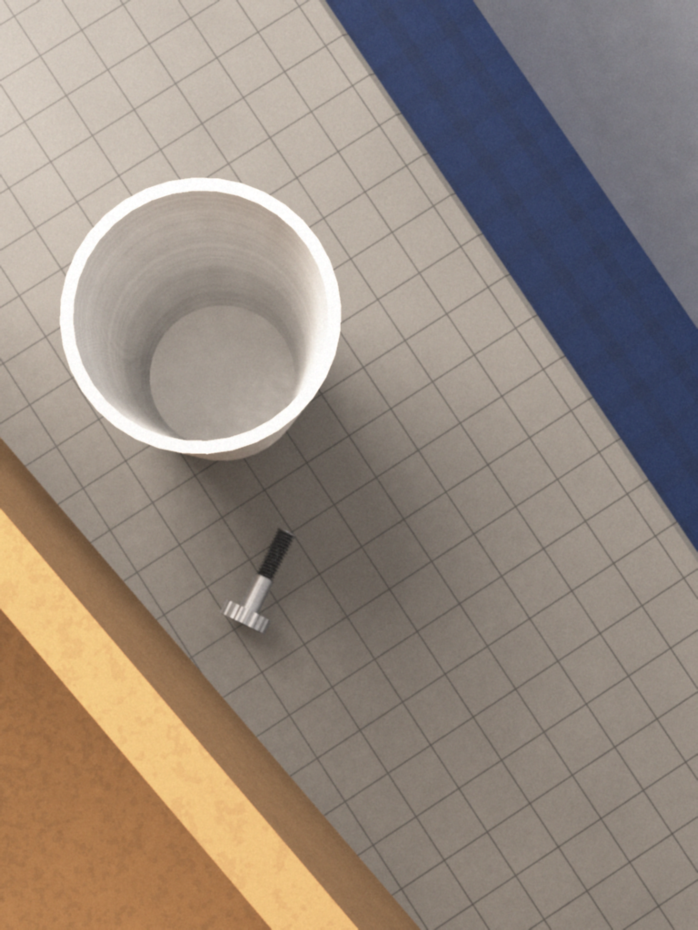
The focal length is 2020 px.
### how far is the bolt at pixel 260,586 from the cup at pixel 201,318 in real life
8.1 centimetres

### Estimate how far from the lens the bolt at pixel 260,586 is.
57.5 centimetres

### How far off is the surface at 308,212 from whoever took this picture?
59.9 centimetres

